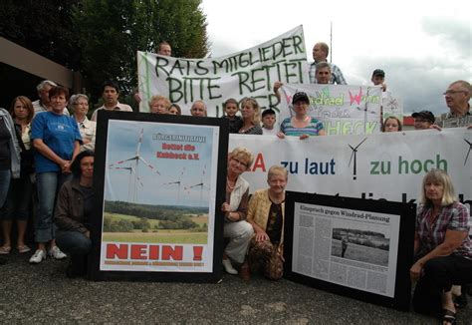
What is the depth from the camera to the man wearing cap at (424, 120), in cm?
506.2
